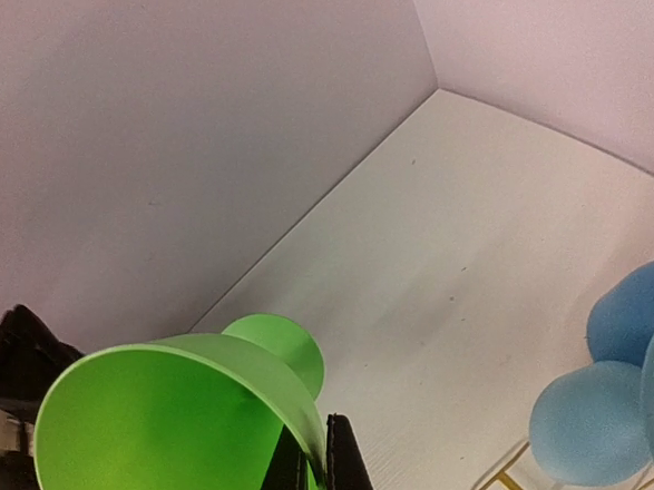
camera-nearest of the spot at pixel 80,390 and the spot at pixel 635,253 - the spot at pixel 80,390
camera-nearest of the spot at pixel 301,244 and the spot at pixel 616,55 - the spot at pixel 616,55
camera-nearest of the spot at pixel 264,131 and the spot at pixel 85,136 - the spot at pixel 85,136
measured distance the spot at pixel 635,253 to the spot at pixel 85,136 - 73.5 cm
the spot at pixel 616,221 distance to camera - 44.1 cm
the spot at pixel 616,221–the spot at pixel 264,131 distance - 54.0 cm
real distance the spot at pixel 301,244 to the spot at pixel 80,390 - 56.9 cm
